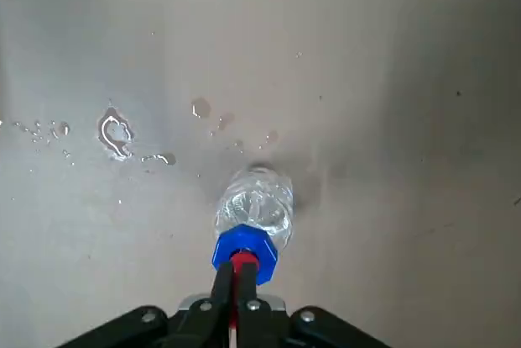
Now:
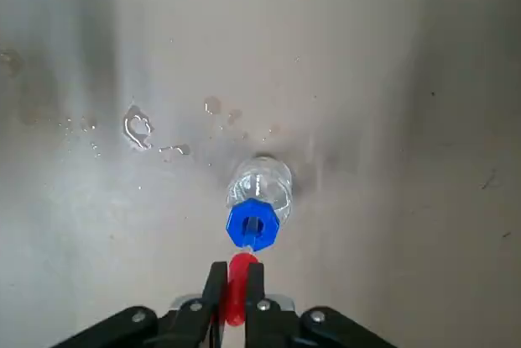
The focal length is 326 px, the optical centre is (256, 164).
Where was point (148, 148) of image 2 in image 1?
[128, 157]
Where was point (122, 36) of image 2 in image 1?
[94, 28]
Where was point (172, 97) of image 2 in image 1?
[154, 98]
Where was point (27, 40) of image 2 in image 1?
out of view
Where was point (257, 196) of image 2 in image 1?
[249, 220]
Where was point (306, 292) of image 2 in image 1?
hidden
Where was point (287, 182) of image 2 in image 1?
[287, 199]
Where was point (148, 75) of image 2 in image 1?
[125, 73]
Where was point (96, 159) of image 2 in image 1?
[69, 169]
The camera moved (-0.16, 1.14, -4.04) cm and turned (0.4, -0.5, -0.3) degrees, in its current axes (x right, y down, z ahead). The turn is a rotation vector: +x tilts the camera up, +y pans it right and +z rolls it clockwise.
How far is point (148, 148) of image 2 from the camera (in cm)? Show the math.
In image 1: (128, 157)
Lens distortion: small
Corrected for the turn = (128, 157) rotated by (-0.4, 0.5, 0.3) degrees = (131, 159)
Parallax in x = 131 − 148 = -17 px
Pixels from centre = 131 − 256 = -125 px
Depth = (focal length × move right − pixels from centre × move ahead) / parallax = (326 × (-0.16) − (-125) × (-4.04)) / (-17) = (-52.16 − 505) / (-17) = -557.16 / (-17) = 32.8 cm
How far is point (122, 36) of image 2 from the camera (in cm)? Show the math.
In image 1: (94, 28)
Lens distortion: small
Corrected for the turn = (94, 28) rotated by (-0.4, 0.5, 0.3) degrees = (99, 30)
Parallax in x = 99 − 122 = -23 px
Pixels from centre = 99 − 256 = -157 px
Depth = (focal length × move right − pixels from centre × move ahead) / parallax = (326 × (-0.16) − (-157) × (-4.04)) / (-23) = (-52.16 − 634.28) / (-23) = -686.44 / (-23) = 29.8 cm
